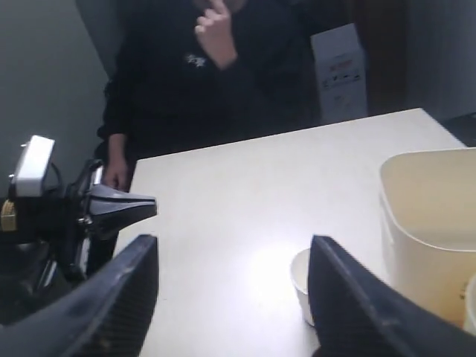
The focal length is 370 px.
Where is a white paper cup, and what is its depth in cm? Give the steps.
Location: (300, 265)
Edges: (300, 252), (303, 316)
Size in pixels = √((303 - 300)² + (316 - 252)²) = 64 px
True size ≈ 8.6 cm
Depth = focal length × true size / size in pixels = 370 × 8.6 / 64 = 49.7 cm
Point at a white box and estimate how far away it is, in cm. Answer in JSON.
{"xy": [338, 50], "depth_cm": 157.9}
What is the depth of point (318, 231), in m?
0.626
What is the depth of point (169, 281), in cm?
58.7
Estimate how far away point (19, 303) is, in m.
0.450
